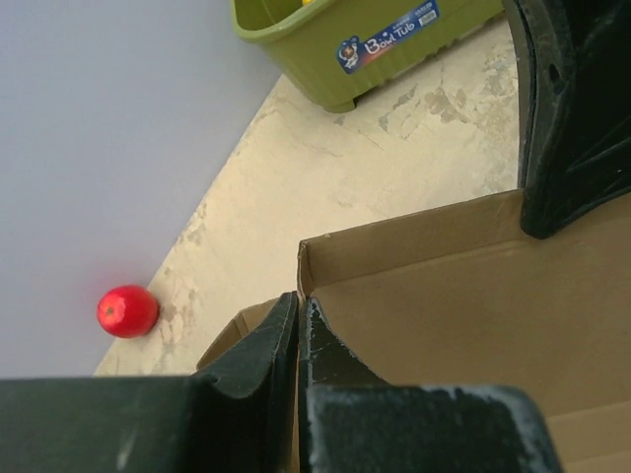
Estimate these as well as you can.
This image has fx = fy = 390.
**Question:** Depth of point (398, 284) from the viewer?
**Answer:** Approximately 0.184 m.

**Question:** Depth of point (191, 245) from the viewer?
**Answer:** Approximately 0.599 m.

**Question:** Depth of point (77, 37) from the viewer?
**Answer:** Approximately 0.451 m.

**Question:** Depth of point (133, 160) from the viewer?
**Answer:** Approximately 0.542 m.

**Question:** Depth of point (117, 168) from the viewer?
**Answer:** Approximately 0.532 m.

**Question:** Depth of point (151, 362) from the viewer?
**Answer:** Approximately 0.546 m.

